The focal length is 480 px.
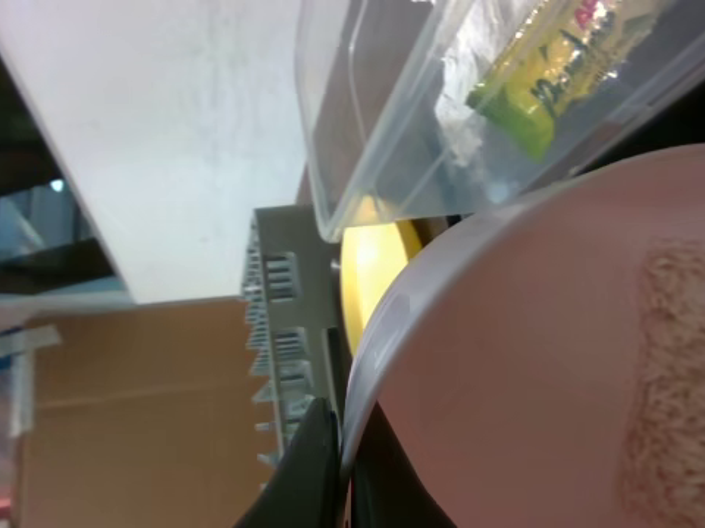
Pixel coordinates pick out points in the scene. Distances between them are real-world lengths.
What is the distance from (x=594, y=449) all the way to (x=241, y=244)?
900 millimetres

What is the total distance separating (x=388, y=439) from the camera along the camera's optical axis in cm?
7.3

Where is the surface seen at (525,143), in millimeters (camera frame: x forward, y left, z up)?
(225, -80, 57)

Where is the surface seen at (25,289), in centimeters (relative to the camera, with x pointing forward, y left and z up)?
(109.2, 77.4, -6.1)

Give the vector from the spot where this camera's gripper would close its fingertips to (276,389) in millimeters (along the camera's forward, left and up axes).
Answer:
(442, 82, -108)

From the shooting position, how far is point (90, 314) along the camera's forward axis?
115.9 cm

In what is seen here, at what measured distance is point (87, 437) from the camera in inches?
42.05

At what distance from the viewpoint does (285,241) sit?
0.60 metres

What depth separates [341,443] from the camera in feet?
0.25

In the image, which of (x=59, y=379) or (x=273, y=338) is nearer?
(x=273, y=338)

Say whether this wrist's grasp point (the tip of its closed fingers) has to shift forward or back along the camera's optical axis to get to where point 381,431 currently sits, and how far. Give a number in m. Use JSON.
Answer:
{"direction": "back", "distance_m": 0.019}

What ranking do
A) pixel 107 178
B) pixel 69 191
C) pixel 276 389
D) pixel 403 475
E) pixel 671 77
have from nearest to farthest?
pixel 403 475 → pixel 671 77 → pixel 276 389 → pixel 107 178 → pixel 69 191

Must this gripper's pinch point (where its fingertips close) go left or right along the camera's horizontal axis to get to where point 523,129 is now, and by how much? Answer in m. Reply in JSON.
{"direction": "right", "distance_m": 0.082}

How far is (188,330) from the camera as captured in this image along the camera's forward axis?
3.933 ft

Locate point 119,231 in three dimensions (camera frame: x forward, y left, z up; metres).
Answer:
(0.855, 0.427, 0.061)

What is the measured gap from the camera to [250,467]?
1.11m

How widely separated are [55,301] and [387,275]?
1063mm

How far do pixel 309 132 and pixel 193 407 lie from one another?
3.366 ft

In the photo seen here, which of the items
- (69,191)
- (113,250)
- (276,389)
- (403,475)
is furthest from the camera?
(113,250)

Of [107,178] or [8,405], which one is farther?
[8,405]

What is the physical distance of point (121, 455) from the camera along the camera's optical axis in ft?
3.51

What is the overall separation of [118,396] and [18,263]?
37.8cm

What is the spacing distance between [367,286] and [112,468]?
0.92m

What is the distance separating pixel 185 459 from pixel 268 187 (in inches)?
27.38

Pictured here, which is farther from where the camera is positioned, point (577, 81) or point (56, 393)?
point (56, 393)

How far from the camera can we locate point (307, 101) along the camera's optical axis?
276 millimetres

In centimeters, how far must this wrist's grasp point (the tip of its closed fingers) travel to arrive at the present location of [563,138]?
17.1
